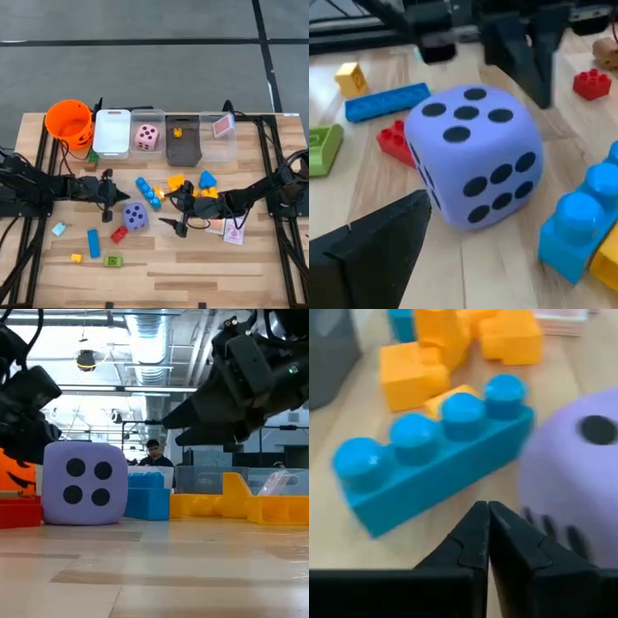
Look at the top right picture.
For the fingertips to be even with the die seen at (475,155), the arm must advance 0.05 metres.
Pointing the fingers straight at the die seen at (475,155) calls for a shift of 0.03 metres to the left and 0.00 metres up.
The separation between the fingertips and the blue block seen at (608,198) measures 0.08 metres.
